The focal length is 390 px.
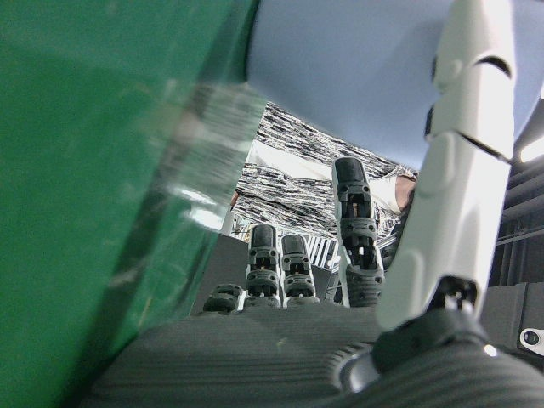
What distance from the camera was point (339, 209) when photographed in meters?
0.206

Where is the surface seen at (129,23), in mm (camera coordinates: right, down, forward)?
(-22, -28, 61)

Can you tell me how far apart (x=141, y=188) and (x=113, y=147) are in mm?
21

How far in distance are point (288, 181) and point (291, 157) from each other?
88 mm

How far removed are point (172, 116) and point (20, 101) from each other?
49 millimetres

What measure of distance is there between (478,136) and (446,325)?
3.9 centimetres

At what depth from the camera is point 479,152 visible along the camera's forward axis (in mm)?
81

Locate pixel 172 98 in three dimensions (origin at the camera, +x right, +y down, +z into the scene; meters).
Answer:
(-0.023, -0.024, 0.088)

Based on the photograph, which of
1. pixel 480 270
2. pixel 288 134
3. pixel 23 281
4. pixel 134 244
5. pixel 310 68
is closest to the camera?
pixel 23 281

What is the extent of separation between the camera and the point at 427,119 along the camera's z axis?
94mm

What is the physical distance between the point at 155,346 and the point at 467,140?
0.287 feet

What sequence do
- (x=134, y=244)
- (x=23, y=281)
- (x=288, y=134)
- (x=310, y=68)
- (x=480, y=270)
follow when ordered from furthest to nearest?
1. (x=288, y=134)
2. (x=310, y=68)
3. (x=134, y=244)
4. (x=480, y=270)
5. (x=23, y=281)

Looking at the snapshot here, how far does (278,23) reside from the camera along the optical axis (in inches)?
5.55

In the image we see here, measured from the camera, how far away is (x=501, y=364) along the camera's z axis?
2.73 inches

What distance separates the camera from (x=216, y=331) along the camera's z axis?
0.102 meters

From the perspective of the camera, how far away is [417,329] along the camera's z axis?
77mm

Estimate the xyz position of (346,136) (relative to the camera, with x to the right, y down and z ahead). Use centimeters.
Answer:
(3.0, -2.9, 16.3)

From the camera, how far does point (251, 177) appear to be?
1365 mm

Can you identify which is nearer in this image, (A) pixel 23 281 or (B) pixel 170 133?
(A) pixel 23 281

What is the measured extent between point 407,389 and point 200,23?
0.087 m

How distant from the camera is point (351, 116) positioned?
0.150 meters

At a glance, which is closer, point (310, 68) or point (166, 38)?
point (166, 38)

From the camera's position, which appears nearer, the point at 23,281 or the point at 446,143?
the point at 23,281
